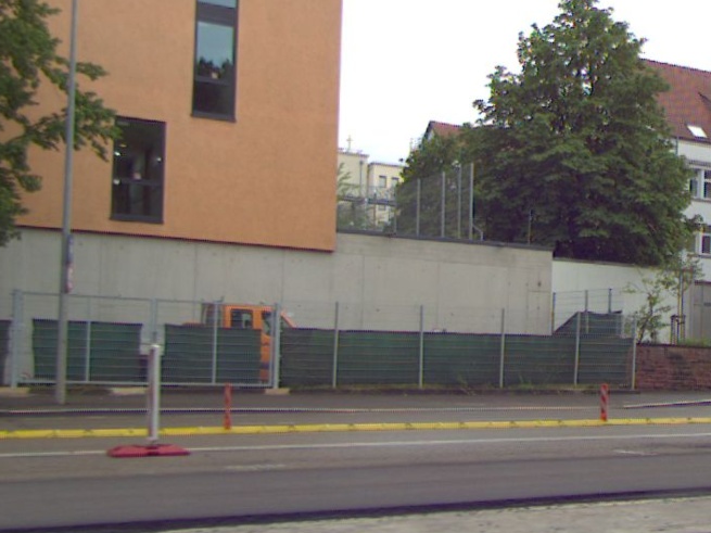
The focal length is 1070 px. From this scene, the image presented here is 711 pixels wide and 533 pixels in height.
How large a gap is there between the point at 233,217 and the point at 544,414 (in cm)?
1602

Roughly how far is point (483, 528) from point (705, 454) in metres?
5.13

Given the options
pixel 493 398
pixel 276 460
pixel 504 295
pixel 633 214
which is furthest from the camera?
pixel 633 214

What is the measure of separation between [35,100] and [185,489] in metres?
23.3

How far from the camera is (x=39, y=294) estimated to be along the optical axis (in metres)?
30.9

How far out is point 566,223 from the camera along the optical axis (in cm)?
4905

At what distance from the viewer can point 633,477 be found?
35.5 ft

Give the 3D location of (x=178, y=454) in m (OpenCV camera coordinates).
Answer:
(-2.01, 2.09, 12.56)

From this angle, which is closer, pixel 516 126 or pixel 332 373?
pixel 332 373

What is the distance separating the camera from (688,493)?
10282 mm

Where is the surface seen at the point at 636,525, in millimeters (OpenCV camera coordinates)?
(2383, 2114, 8754)

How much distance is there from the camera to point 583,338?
3121cm

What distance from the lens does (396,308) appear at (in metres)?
34.7

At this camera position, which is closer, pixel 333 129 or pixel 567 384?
pixel 567 384

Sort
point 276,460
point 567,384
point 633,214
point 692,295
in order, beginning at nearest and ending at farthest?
point 276,460 < point 567,384 < point 633,214 < point 692,295

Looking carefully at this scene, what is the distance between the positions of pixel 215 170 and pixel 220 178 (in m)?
0.27

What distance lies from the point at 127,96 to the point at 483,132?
23.5m

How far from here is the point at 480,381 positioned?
29.7 meters

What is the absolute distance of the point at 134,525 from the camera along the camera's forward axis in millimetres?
8411

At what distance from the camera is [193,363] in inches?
1059

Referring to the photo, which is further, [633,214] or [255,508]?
[633,214]

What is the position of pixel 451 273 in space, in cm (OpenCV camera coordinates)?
(322, 20, 3549)

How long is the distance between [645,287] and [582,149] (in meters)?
6.74
